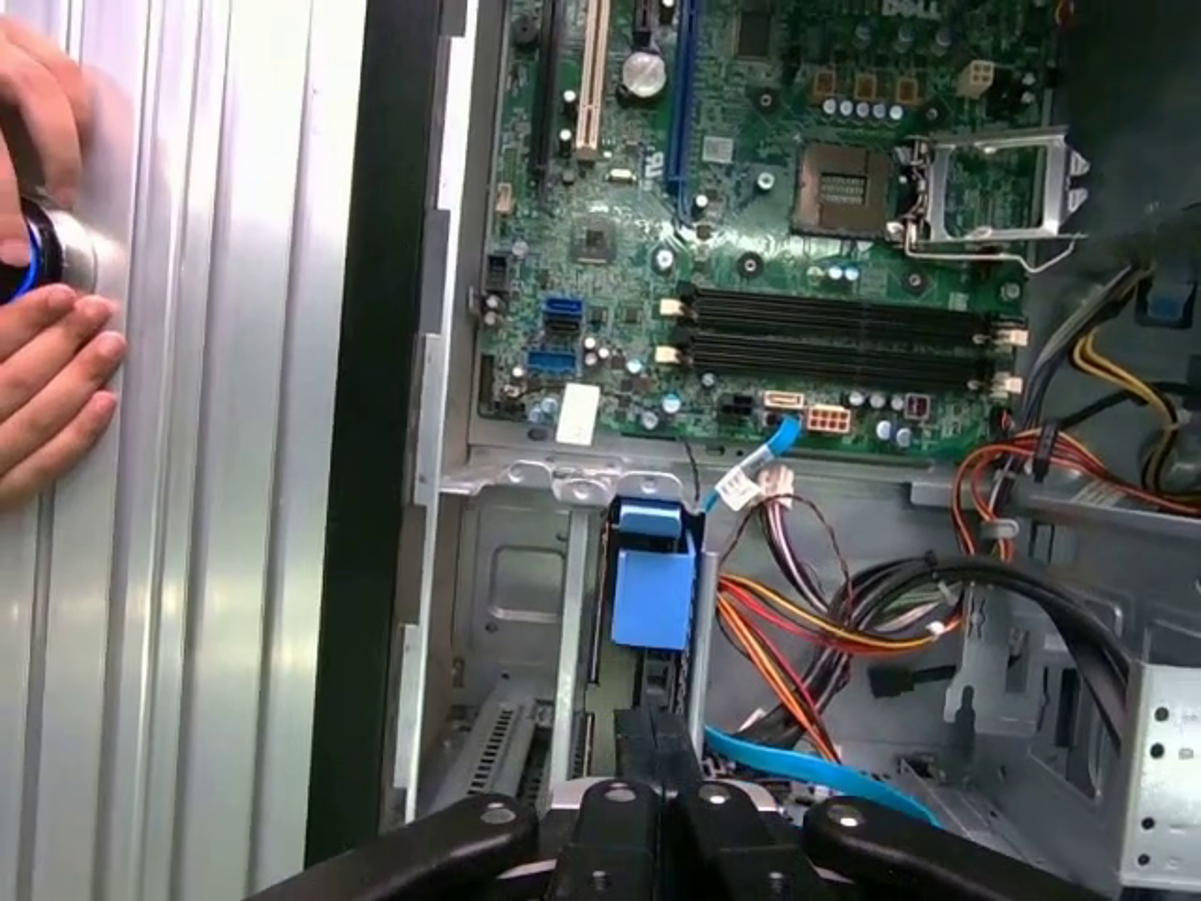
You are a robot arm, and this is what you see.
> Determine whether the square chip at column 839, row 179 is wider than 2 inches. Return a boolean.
False
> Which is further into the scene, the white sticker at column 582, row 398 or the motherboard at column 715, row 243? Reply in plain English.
Looks like the motherboard.
